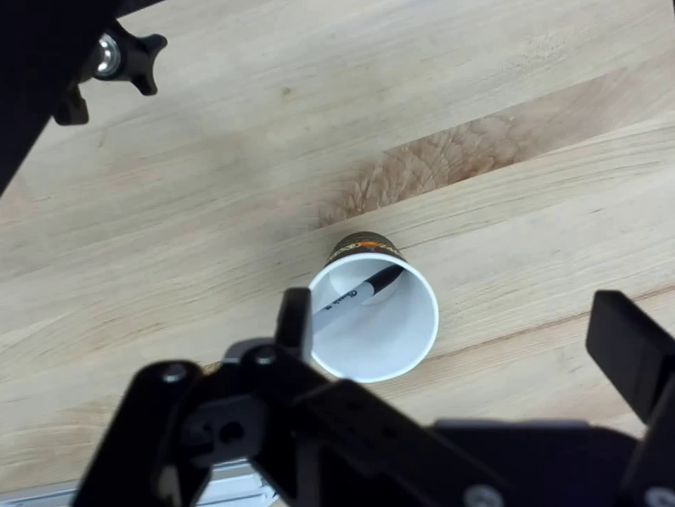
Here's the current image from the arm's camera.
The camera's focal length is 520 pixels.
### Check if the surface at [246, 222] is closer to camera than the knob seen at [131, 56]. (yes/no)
No

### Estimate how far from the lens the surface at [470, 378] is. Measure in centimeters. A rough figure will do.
46

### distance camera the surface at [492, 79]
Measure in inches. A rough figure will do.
15

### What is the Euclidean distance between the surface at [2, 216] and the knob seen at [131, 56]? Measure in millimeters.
242

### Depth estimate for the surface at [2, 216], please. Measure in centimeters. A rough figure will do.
43

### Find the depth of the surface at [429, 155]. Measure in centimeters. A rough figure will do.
40

